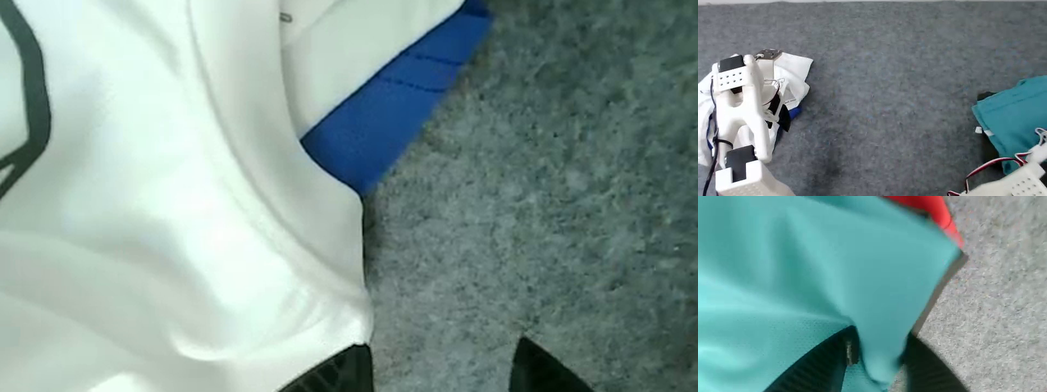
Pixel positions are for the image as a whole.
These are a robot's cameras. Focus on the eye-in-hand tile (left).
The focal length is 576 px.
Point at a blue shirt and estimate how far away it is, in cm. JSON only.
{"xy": [399, 104], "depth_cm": 13.2}
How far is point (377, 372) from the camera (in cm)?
19.3
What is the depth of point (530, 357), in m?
0.124
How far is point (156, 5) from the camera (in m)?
0.112
